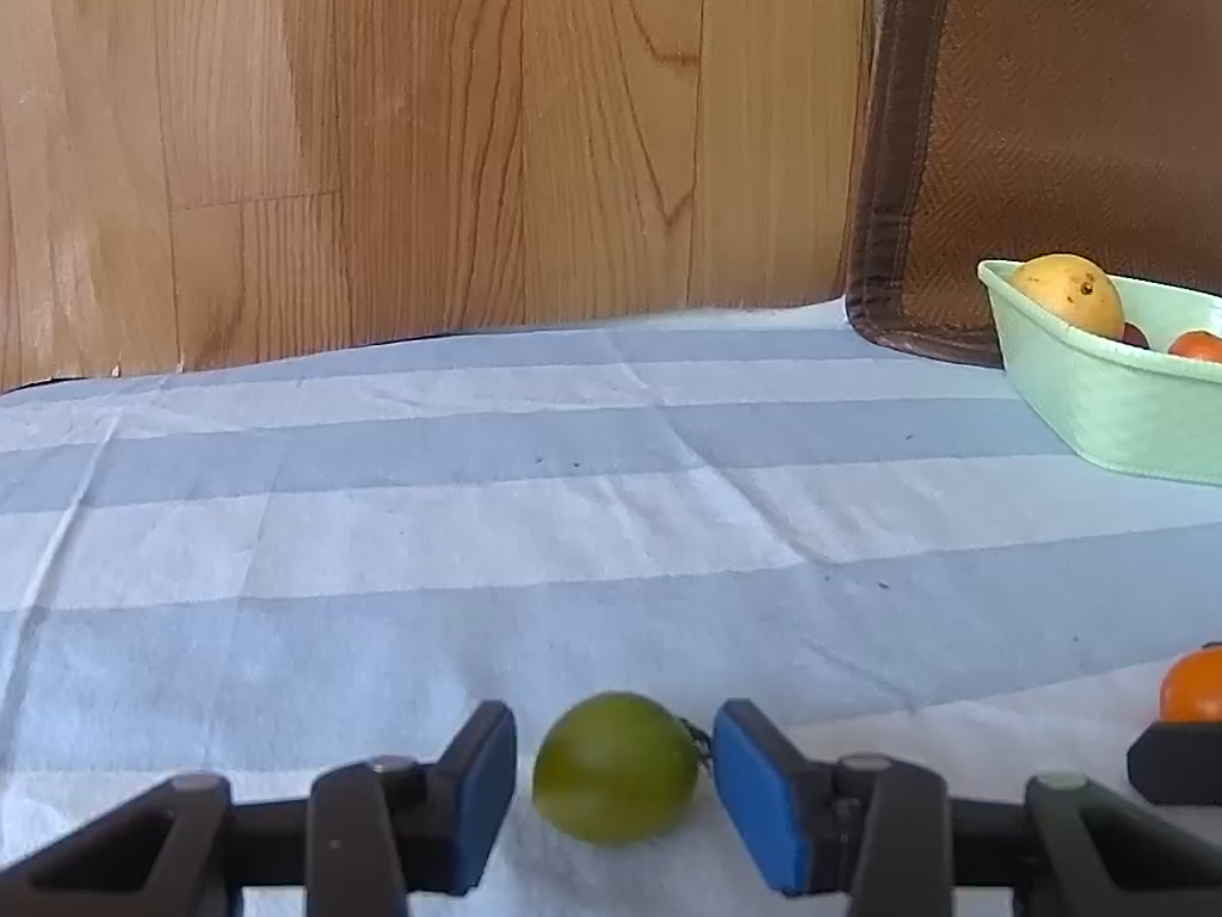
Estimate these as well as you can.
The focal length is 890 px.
**how far the green fruit at (616, 769) from the brown woven cushion at (1080, 74)**
about 50.0 centimeters

**Would you say the green fruit or the pale green basket is farther from the camera?**
the pale green basket

**Tell me how wide the green fruit is.**
about 2.9 centimeters

**Where along the depth axis is the brown woven cushion, counting from the camera?**
about 43.5 centimeters

